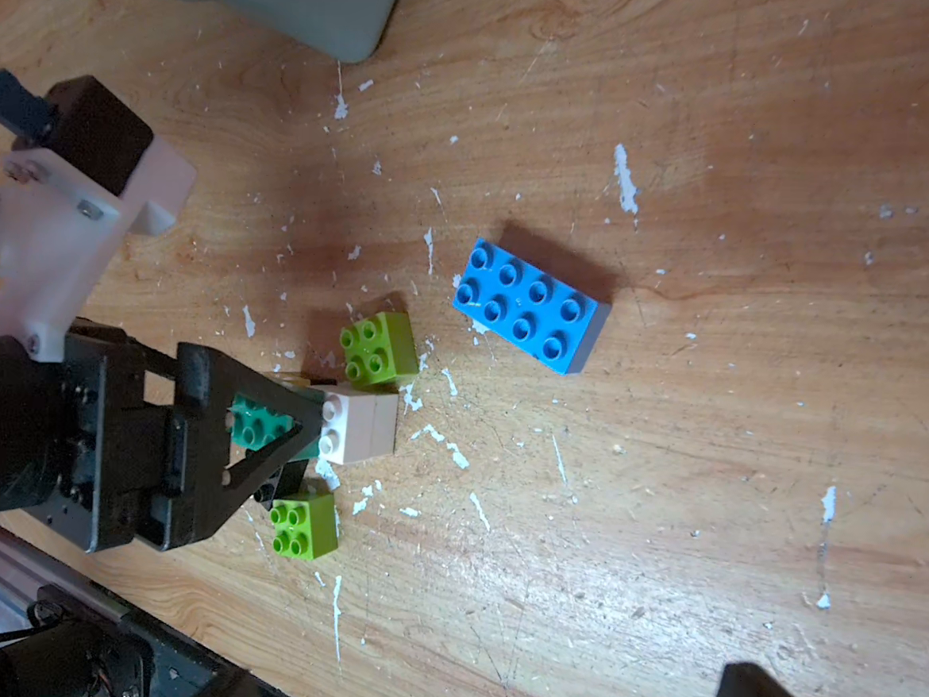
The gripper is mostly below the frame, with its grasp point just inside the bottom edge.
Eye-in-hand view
- How much do the fingers need to go left or right to get in line with the blue brick? Reply in plain English.
- 2.3 cm right or so.
- Looking at the wrist camera feed, what's the up/down separation between the blue brick and the gripper's pointing line? Reply in plain English.
- Moving 1.5 cm up aligns it.
- What is the forward (approach-axis) distance from the jaw tips to the blue brick? Reply in plain English.
- It's 14.8 cm.
